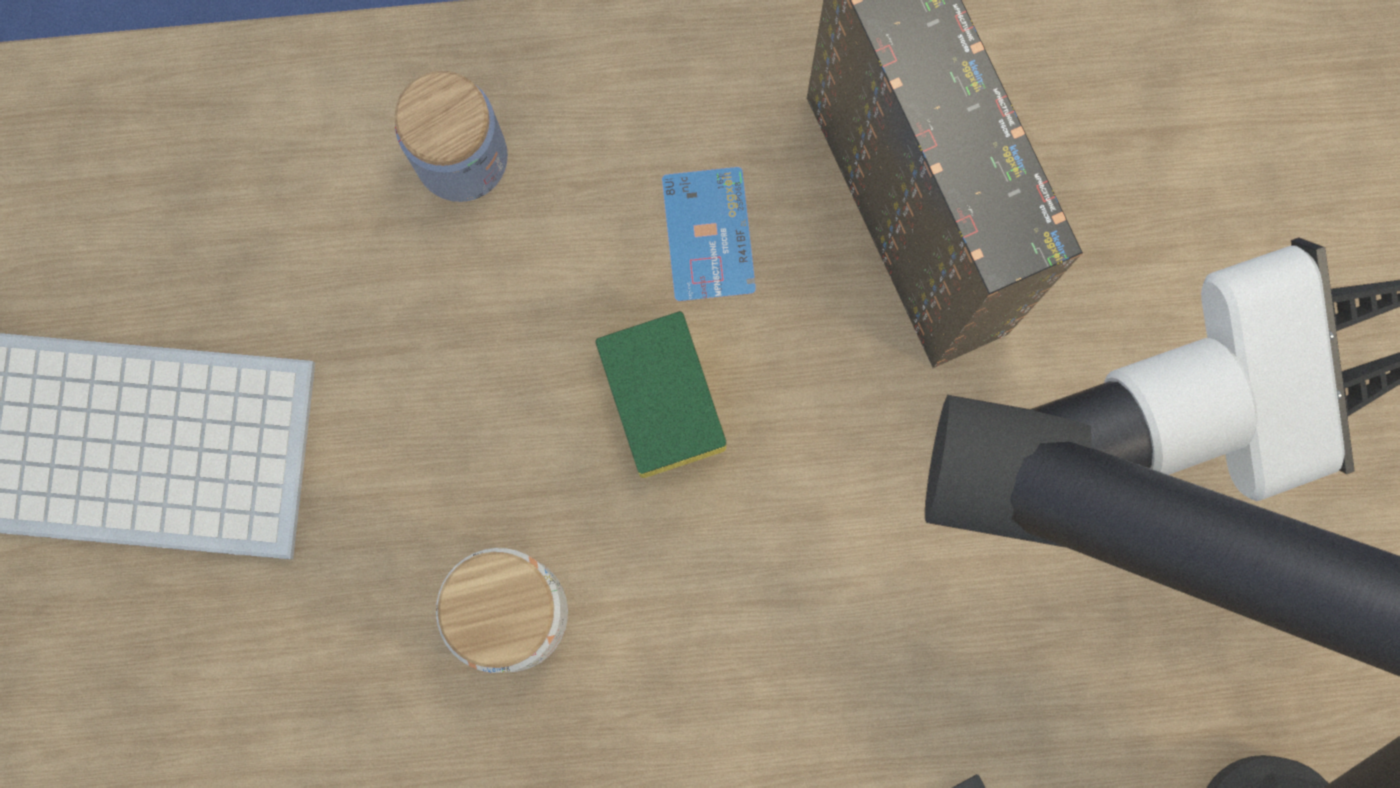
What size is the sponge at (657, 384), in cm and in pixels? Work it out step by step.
Real span: about 9.5 cm
Edge pixels: (638, 324), (684, 464)
Span in pixels = sqrt((684 - 638)^2 + (464 - 324)^2) = 147 px
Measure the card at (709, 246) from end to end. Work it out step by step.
Real span: about 8.5 cm
Edge pixels: (702, 171), (715, 296)
Span in pixels = sqrt((715 - 702)^2 + (296 - 171)^2) = 126 px
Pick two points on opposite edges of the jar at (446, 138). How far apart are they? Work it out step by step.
Real span: about 6.0 cm
Edge pixels: (407, 158), (494, 114)
Span in pixels = sqrt((494 - 407)^2 + (158 - 114)^2) = 97 px
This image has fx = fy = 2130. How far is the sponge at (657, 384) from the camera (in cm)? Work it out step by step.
Distance from the camera = focal length * real span / span in pixels = 2130 * 9.5 / 147 = 137.7 cm
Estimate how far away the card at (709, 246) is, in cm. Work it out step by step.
Distance from the camera = focal length * real span / span in pixels = 2130 * 8.5 / 126 = 143.7 cm
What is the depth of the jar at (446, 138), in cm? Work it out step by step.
Distance from the camera = focal length * real span / span in pixels = 2130 * 6.0 / 97 = 131.8 cm
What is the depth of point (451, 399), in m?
1.407
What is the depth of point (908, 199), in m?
1.229
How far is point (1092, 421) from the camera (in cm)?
107.7
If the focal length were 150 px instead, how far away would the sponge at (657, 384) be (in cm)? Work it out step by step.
Distance from the camera = focal length * real span / span in pixels = 150 * 9.5 / 147 = 9.7 cm
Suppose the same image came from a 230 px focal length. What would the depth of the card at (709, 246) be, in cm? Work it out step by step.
Distance from the camera = focal length * real span / span in pixels = 230 * 8.5 / 126 = 15.5 cm
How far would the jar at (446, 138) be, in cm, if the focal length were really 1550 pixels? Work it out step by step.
Distance from the camera = focal length * real span / span in pixels = 1550 * 6.0 / 97 = 95.9 cm
